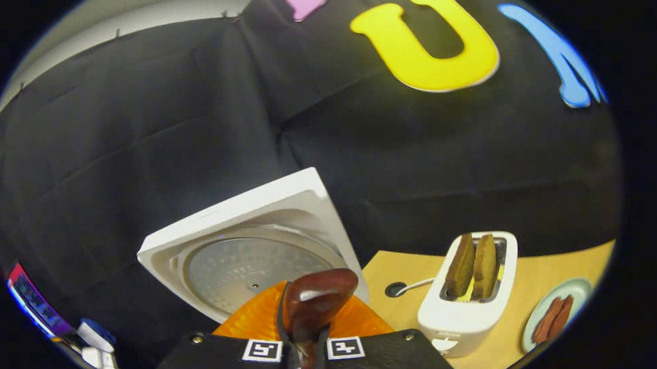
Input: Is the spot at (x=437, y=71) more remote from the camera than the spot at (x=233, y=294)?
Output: yep
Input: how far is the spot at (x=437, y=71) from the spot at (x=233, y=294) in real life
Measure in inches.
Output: about 21.8 inches
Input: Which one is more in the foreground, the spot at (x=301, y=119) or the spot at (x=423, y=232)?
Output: the spot at (x=423, y=232)
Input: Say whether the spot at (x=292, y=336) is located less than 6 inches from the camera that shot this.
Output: yep
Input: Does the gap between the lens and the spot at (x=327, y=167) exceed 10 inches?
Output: yep
